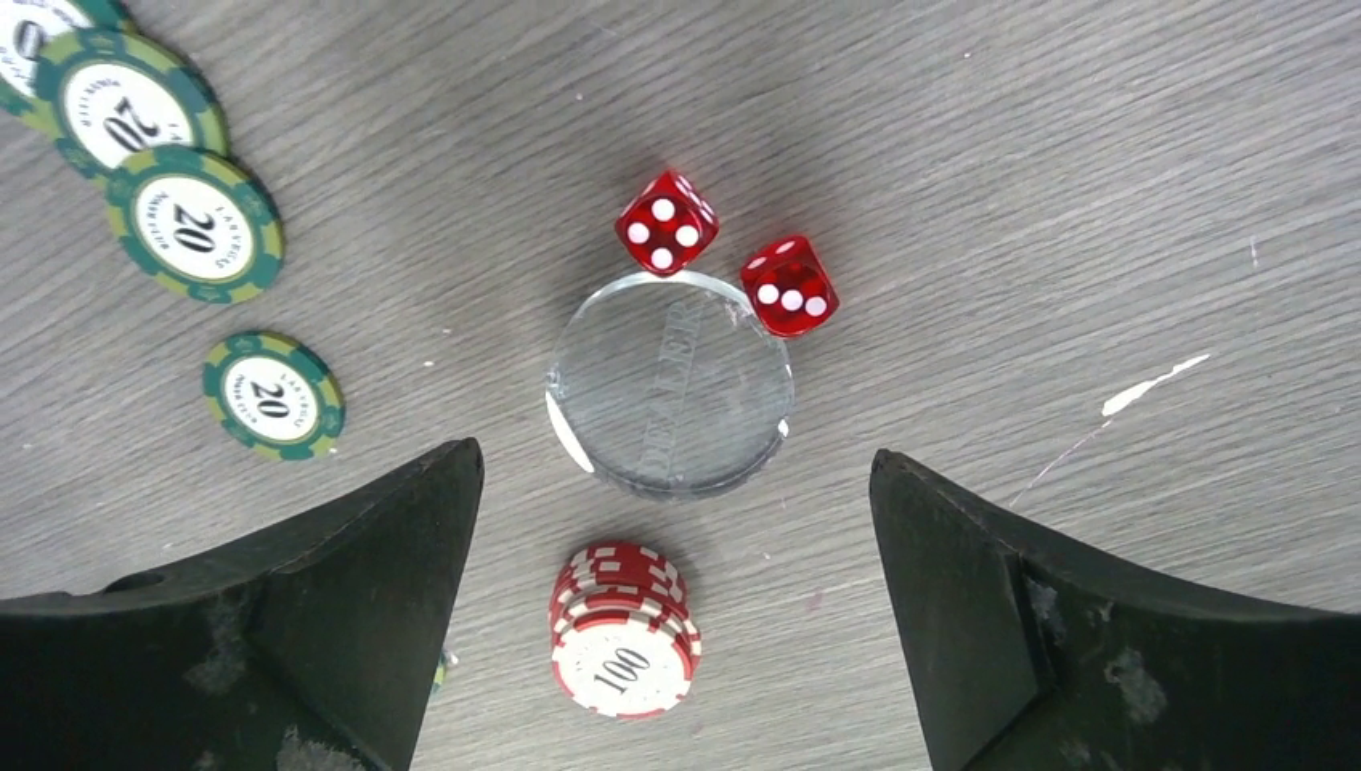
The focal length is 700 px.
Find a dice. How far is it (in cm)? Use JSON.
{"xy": [668, 220], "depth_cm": 14.8}
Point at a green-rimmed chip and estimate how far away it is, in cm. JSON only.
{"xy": [276, 402], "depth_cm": 19.4}
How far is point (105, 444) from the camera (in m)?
0.209
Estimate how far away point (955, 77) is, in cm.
14.7
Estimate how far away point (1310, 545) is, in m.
0.191
